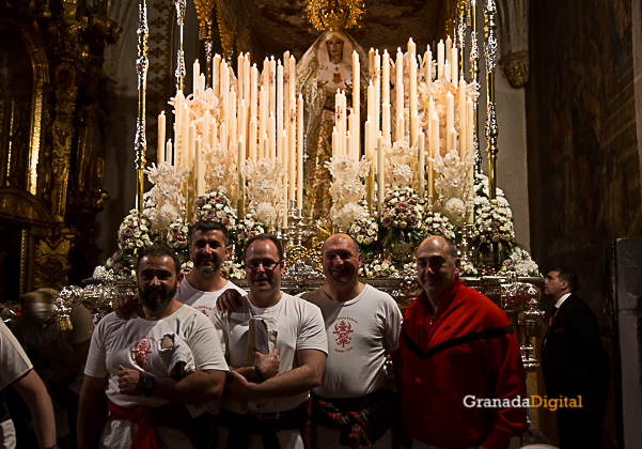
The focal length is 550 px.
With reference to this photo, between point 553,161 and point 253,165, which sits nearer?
point 253,165

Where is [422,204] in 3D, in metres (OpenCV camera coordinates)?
(0.88, -0.17, 4.78)

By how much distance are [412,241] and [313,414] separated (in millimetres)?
2133

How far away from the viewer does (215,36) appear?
8.58 metres

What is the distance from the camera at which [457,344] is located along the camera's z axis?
2475 mm

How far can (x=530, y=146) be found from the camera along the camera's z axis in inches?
325

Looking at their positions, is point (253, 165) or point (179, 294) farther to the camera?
point (253, 165)

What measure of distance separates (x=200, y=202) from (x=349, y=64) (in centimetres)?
254

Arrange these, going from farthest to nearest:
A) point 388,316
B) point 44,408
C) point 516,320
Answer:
point 516,320, point 388,316, point 44,408

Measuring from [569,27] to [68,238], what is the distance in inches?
276

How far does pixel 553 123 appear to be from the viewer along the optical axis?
24.4ft

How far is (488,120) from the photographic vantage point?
4.97 metres

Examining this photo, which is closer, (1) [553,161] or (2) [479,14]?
(1) [553,161]

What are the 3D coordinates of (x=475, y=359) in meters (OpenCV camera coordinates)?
(0.69, 0.60, 2.47)

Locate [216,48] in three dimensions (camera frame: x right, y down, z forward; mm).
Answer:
(-1641, -2755, 8680)

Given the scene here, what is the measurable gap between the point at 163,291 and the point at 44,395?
62 centimetres

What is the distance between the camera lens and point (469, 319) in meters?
2.53

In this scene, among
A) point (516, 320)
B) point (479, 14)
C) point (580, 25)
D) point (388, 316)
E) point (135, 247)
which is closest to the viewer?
point (388, 316)

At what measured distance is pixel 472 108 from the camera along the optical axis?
4.94 meters

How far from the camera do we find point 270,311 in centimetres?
258

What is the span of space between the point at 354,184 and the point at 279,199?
0.69 m

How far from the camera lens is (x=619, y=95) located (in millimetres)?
5453

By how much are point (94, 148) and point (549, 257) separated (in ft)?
21.5
